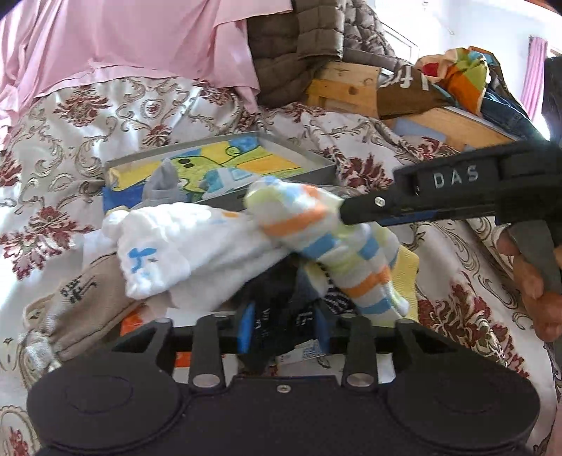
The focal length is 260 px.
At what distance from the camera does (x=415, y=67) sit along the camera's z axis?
18.15 inches

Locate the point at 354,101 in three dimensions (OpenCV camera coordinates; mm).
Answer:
(184, -371, 602)

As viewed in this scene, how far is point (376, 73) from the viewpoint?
55.9 centimetres

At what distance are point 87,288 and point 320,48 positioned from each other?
73.1cm

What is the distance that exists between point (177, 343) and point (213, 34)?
87.9cm

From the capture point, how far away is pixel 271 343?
0.131 m

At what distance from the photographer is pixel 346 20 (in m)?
0.643

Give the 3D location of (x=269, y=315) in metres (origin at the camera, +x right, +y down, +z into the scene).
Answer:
(-0.008, 0.037, 0.131)

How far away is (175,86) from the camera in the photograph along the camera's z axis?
547 mm

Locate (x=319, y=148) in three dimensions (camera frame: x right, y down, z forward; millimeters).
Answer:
(67, -181, 480)

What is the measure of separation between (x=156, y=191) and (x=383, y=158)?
1.158 feet

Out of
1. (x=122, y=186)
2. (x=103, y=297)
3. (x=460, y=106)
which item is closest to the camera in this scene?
(x=103, y=297)

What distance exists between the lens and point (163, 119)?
1.614 ft

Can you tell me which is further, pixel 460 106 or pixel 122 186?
pixel 460 106

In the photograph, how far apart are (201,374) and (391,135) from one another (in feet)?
1.708

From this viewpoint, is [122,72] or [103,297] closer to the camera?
[103,297]

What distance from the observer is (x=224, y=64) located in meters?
0.636

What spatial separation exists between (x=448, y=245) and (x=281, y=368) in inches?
9.48

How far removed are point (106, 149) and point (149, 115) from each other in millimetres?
144

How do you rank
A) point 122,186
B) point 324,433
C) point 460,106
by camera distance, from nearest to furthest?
point 324,433
point 122,186
point 460,106

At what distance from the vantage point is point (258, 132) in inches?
22.21

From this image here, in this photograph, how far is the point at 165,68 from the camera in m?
0.723

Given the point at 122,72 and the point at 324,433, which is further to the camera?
the point at 122,72
